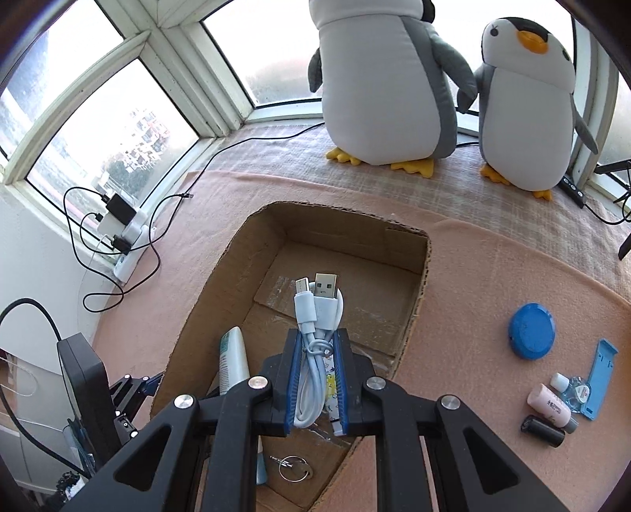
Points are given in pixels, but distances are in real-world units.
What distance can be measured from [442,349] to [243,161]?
43.5 centimetres

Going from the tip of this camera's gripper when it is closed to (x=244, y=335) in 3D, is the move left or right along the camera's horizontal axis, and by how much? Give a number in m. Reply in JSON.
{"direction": "left", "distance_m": 0.076}

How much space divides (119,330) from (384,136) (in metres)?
0.522

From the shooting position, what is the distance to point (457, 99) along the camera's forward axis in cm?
19.1

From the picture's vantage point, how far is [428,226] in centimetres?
22.8

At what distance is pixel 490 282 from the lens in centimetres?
18.3

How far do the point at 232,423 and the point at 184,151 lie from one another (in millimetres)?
632

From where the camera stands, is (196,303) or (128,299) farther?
(128,299)

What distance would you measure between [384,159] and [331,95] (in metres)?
0.104

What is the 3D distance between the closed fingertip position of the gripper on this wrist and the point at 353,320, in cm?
8.3

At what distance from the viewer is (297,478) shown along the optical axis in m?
0.153

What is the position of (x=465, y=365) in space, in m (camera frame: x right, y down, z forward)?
(0.122, 0.075, 0.162)

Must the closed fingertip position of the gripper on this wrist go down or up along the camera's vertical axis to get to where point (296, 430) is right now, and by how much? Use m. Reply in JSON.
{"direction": "down", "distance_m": 0.097}

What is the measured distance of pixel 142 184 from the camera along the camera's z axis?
16.93 inches

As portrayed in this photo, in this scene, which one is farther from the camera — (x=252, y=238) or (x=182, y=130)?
(x=182, y=130)

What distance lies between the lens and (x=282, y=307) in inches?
9.21

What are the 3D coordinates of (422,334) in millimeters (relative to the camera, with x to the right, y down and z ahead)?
(89, 52, 187)

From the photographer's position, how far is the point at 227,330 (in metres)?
0.232

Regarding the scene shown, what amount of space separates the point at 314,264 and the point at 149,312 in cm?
28.0

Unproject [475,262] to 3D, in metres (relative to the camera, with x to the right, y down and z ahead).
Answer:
(0.151, -0.010, 0.195)

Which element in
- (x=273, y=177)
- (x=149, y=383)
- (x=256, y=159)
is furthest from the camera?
(x=256, y=159)

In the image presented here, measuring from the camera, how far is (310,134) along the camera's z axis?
38.1 cm

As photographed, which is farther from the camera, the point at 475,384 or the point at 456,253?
the point at 456,253

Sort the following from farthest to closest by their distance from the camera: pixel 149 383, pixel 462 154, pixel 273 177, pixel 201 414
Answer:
pixel 273 177 > pixel 462 154 > pixel 149 383 > pixel 201 414

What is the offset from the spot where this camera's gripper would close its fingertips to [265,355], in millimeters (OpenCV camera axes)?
(-50, 42, 93)

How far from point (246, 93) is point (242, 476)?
0.634 m

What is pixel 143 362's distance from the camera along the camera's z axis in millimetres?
278
